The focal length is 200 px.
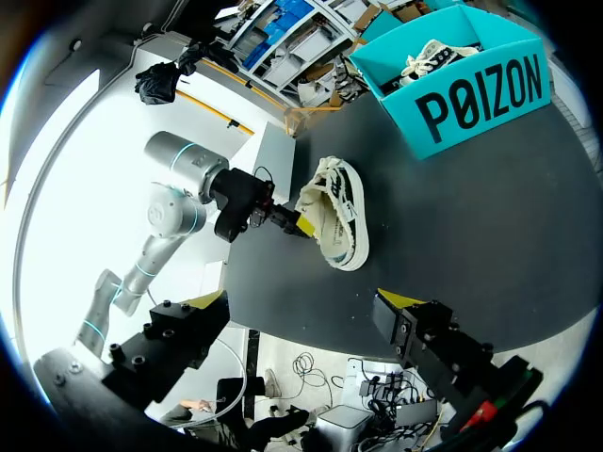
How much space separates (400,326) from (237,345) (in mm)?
1951

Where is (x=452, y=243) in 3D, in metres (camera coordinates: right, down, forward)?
(0.221, 0.028, 0.232)

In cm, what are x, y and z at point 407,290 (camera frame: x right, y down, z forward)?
(16.0, 10.1, 26.3)

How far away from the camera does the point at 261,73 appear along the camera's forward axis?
2.118 meters

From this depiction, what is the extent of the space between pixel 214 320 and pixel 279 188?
1.741 feet

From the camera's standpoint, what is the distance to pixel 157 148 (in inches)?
10.82

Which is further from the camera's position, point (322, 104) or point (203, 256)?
point (322, 104)

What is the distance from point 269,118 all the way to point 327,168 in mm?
2165

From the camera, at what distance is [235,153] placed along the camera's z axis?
1.964 meters

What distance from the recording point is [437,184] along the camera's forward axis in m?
0.277

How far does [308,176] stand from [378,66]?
0.381 meters

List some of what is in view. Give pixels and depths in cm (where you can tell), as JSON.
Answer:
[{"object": "shoe", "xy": [339, 213], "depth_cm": 32.9}, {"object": "shoebox", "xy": [480, 89]}]

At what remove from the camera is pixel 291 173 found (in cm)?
65.1

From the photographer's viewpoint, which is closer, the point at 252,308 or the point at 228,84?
the point at 252,308

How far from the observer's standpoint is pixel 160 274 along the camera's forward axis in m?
1.230

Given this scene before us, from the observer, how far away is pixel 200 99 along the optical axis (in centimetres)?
178.6

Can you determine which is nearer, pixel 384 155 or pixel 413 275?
pixel 413 275

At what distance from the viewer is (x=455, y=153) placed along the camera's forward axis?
25.9 centimetres
